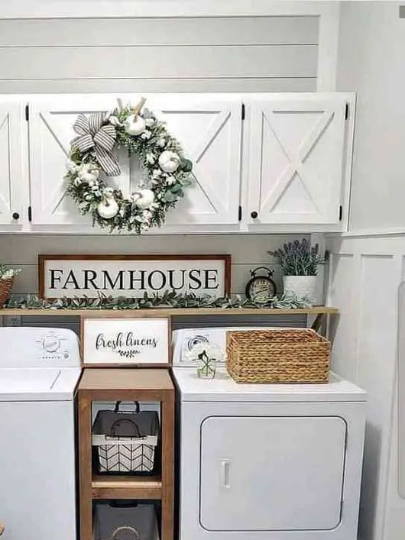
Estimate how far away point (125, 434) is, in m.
2.51
